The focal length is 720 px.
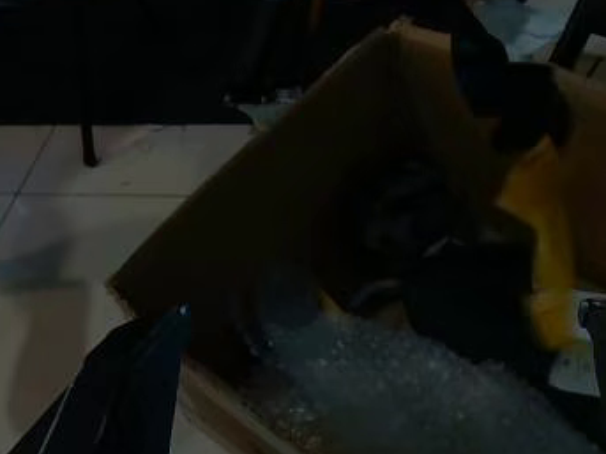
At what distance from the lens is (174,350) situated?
0.333ft

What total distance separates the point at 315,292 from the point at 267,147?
10.5 centimetres

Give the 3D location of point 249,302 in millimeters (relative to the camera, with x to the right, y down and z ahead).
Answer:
(-34, 49, 470)

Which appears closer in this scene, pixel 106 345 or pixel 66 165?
pixel 106 345

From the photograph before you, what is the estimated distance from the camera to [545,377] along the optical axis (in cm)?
41.1

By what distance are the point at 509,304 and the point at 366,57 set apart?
186 millimetres

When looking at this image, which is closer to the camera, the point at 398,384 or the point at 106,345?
the point at 106,345

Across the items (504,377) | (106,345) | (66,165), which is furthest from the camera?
(66,165)

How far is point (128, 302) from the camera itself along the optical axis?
0.388m

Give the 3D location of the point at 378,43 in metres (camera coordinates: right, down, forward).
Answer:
(0.051, -0.122, 0.474)

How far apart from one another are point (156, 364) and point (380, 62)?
41.7 cm

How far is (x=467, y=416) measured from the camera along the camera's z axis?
1.203ft

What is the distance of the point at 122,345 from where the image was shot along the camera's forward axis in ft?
0.297

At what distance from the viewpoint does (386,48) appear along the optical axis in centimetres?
47.8

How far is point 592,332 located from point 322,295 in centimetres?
37.9

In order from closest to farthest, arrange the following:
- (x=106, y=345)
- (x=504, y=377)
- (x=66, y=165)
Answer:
(x=106, y=345), (x=504, y=377), (x=66, y=165)

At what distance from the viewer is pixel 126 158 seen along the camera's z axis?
3.852ft

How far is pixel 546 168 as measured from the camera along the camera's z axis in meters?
0.443

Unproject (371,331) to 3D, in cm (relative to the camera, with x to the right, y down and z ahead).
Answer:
(4.2, 6.3, 43.4)

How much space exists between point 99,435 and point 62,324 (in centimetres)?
96.5

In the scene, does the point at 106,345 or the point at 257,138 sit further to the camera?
the point at 257,138

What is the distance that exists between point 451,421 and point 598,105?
0.639ft

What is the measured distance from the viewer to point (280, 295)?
1.561 ft
